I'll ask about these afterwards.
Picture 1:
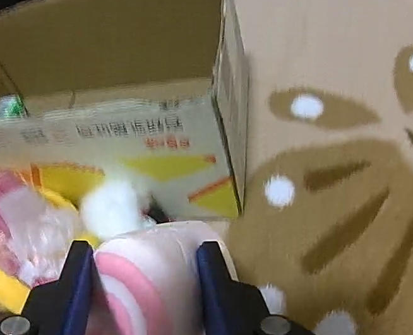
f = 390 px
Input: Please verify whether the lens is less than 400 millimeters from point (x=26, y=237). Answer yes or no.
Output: Yes
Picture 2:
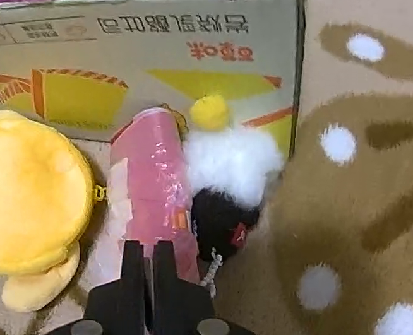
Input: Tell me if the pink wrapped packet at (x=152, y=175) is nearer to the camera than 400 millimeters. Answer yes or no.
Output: Yes
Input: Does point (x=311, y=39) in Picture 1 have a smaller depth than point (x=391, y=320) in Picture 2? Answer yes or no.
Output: No
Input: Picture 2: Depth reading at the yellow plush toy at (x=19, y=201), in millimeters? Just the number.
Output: 169
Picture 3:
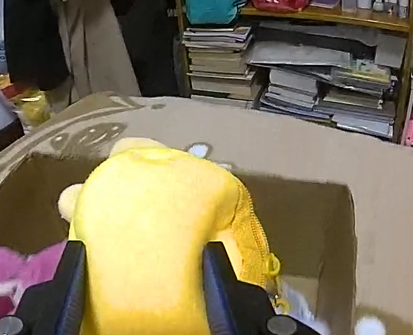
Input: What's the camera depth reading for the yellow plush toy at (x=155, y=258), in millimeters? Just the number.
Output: 107
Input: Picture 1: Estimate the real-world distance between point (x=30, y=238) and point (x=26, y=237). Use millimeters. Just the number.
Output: 2
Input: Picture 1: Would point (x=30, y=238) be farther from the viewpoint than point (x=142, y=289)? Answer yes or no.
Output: Yes
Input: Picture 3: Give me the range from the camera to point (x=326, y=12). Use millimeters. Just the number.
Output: 990
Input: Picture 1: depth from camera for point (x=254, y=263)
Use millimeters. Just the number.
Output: 237
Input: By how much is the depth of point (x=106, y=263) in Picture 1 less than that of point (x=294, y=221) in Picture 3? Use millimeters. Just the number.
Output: 162
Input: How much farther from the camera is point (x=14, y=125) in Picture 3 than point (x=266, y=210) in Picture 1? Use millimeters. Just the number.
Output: 1070
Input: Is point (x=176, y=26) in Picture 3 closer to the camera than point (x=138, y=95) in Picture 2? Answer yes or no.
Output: No
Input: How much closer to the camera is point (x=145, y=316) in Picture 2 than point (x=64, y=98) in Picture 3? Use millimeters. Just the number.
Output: 1078
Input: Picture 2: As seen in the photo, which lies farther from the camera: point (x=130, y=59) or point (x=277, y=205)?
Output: point (x=277, y=205)
